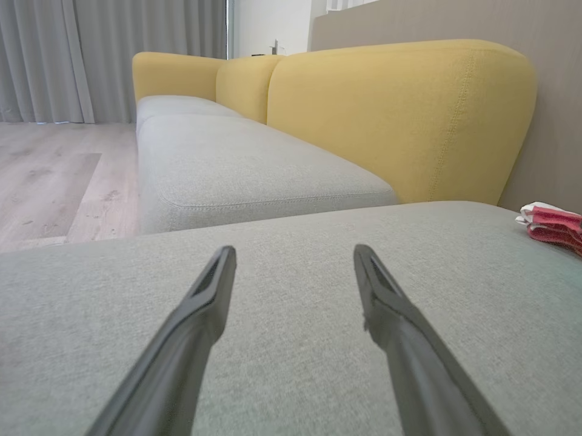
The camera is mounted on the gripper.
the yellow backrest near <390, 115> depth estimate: 31.4in
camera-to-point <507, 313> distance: 9.4in
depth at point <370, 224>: 15.1in
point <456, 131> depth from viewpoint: 26.1in
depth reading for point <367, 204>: 26.3in
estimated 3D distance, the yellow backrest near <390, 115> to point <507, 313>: 26.2in
